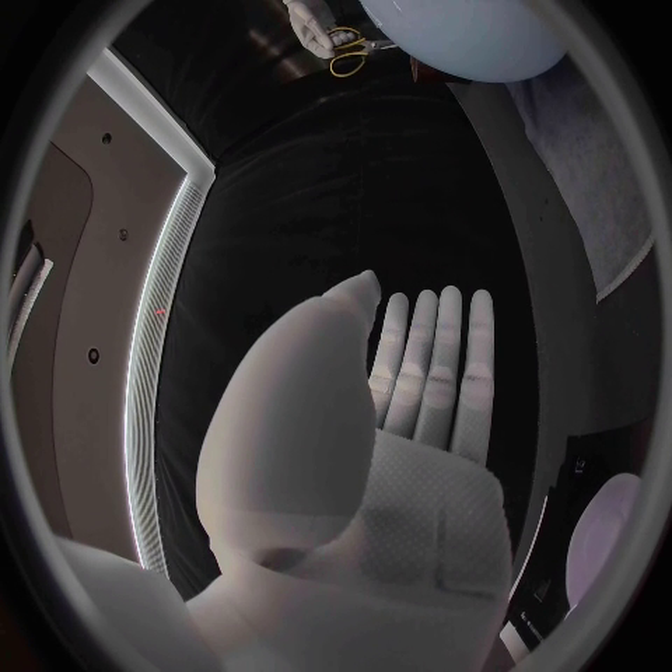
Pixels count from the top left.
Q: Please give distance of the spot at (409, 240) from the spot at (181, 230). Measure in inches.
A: My estimate is 54.5 inches.
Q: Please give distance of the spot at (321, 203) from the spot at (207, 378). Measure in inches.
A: My estimate is 29.8 inches.
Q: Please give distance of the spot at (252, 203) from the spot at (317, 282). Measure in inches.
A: My estimate is 23.5 inches.
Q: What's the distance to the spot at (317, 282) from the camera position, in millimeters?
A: Somewhere near 615 millimeters.
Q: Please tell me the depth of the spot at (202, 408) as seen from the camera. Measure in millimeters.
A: Its depth is about 693 millimeters.
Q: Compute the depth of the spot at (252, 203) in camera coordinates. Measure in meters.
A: I'd say 0.839 meters.
